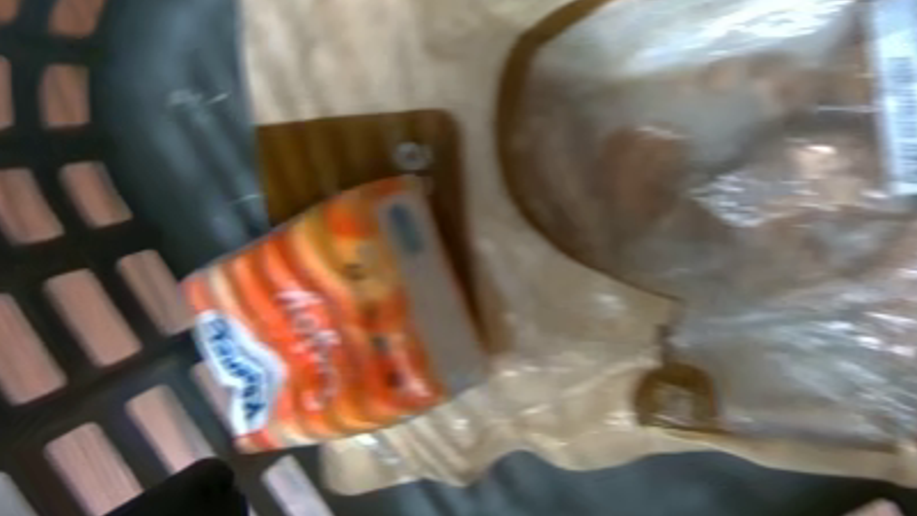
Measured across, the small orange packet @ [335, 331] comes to 5.1 cm.
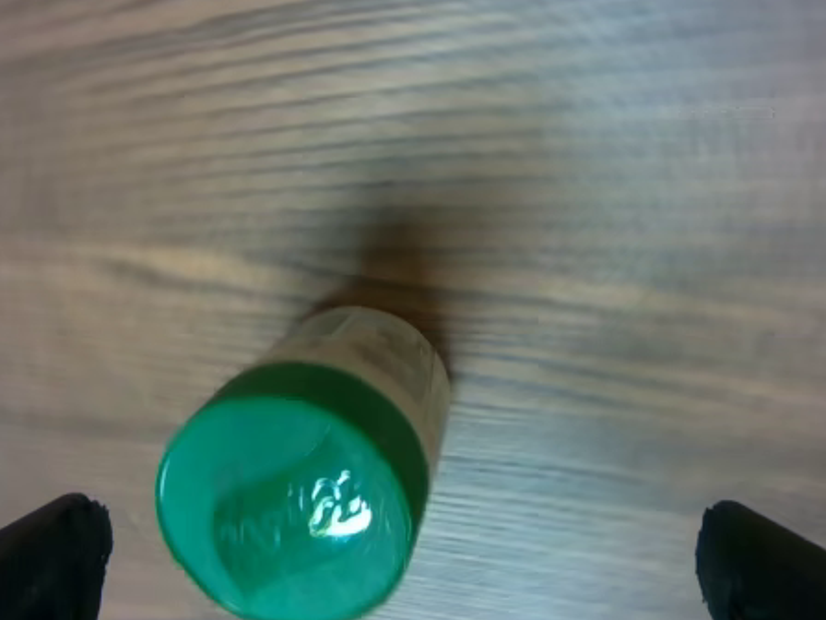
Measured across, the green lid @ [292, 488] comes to 6.3 cm.
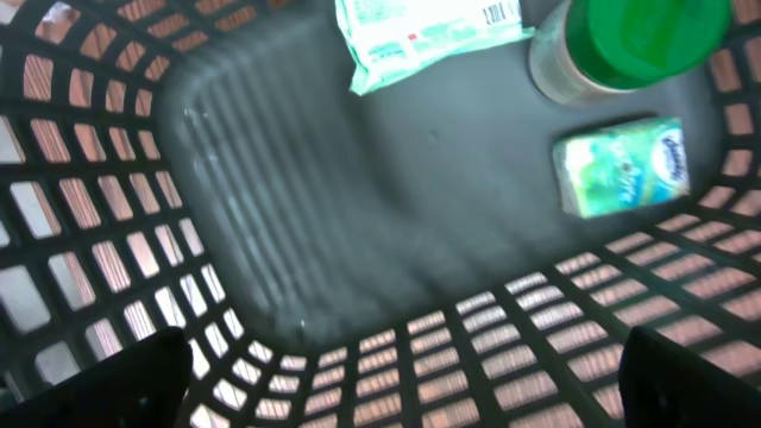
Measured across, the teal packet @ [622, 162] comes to 5.4 cm.
